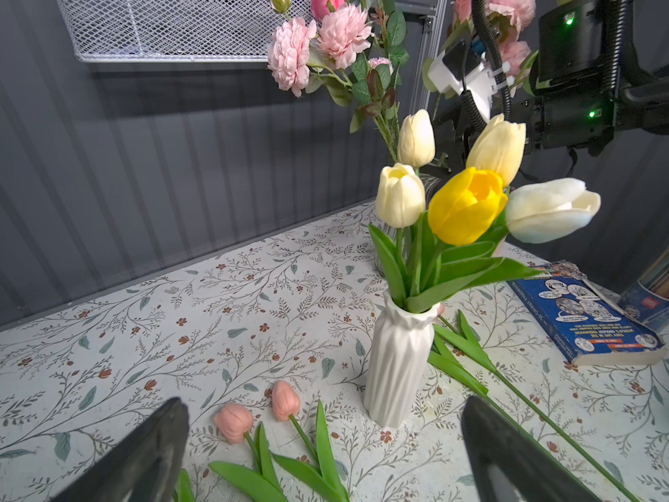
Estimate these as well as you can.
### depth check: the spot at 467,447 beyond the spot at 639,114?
No

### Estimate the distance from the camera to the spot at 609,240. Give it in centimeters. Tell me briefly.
About 61.4 cm from the camera.

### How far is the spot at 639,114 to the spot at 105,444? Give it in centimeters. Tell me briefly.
Roughly 63.2 cm.

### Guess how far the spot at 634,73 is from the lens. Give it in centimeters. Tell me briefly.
25.9 cm.

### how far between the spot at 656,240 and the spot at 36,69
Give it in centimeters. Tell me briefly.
Roughly 105.9 cm.

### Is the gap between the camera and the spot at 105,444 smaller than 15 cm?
No

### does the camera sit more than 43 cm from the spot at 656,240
Yes

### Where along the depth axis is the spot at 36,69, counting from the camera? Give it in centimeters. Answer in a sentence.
The camera is 36.7 cm from the spot at 36,69.

